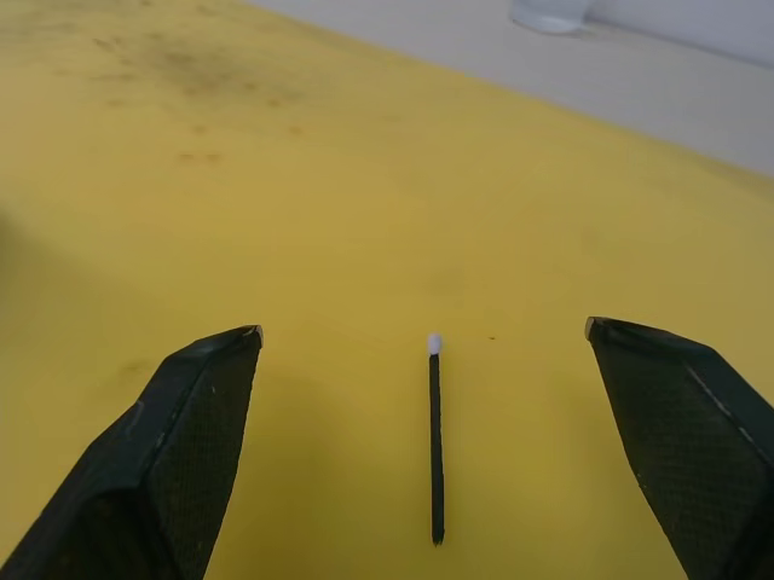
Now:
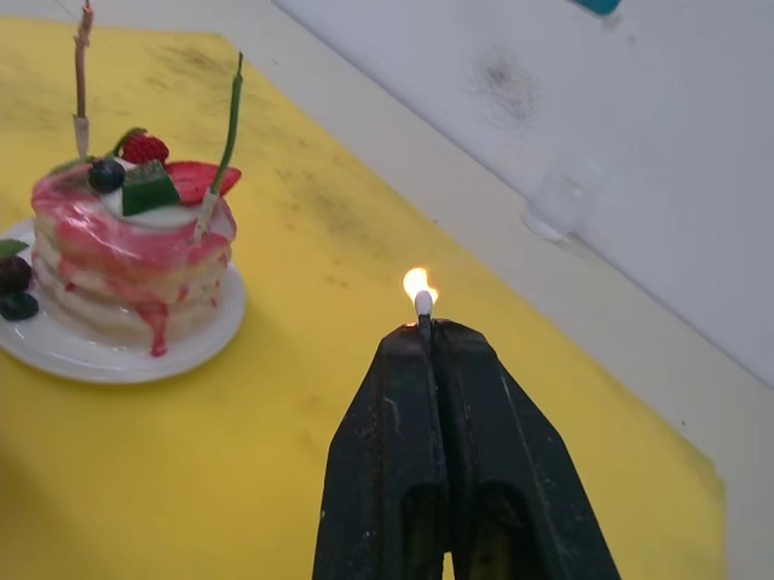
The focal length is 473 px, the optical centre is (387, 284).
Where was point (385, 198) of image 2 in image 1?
[286, 34]
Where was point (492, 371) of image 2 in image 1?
on the gripper
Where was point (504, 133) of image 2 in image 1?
out of view
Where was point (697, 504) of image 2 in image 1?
out of view
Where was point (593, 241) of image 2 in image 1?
[621, 14]
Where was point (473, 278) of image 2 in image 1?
[447, 96]
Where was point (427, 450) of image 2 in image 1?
on the gripper
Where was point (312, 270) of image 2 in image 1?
[152, 150]
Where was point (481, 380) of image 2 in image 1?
on the gripper
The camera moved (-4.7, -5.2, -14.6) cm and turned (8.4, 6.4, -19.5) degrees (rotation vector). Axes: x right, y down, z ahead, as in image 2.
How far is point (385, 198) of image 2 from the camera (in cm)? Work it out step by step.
Match in image 1: (286, 34)
Lens distortion: small
Corrected for the turn = (286, 34) rotated by (-8.4, -6.4, 19.5) degrees = (314, 85)
Disparity in y = 85 − 198 = -113 px
Pixels from centre = 85 − 284 = -199 px
Depth = (focal length × move down − pixels from centre × move ahead) / disparity = (473 × (-5.2) − (-199) × (-14.6)) / (-113) = (-2459.6 − 2905.4) / (-113) = -5365 / (-113) = 47.5 cm
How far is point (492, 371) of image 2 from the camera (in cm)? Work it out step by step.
Match in image 1: it moves with the camera, so can't triangulate
Depth by eye ≈ 7.5 cm
